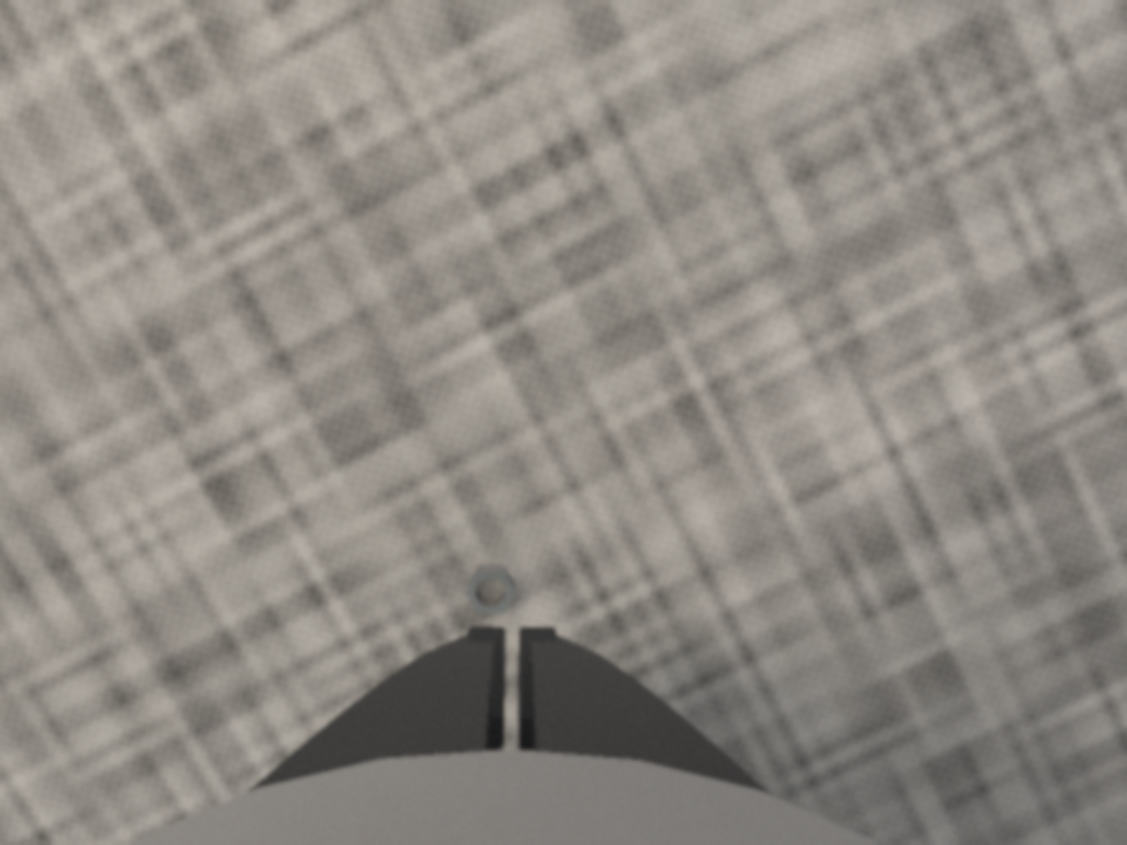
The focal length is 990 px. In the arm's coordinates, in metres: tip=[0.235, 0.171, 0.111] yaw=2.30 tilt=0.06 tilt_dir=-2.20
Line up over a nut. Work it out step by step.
Nut: at (480, 599)
Going straight down, the gripper lands at: (517, 541)
Error right in the picture ≈ -0.007 m
Error up in the picture ≈ -0.012 m
Picture right, in the arm's axes = (cos(yaw), sin(yaw)) = (cos(2.30), sin(2.30)) = (-0.666, 0.746)
Picture up, in the arm's axes = (-sin(yaw), cos(yaw)) = (-0.746, -0.666)
Move = error right × picture right + error up × picture up = -0.007 × (-0.666, 0.746) + (-0.012) × (-0.746, -0.666) = (0.014, 0.003) m
Target = tip + move = (0.235, 0.171) + (0.014, 0.003) = (0.249, 0.174) m
Length of the move = √(0.014² + 0.003²) = 0.014 m
Already lined up (within 0.02 m)? 0.014 < 0.02, so yes
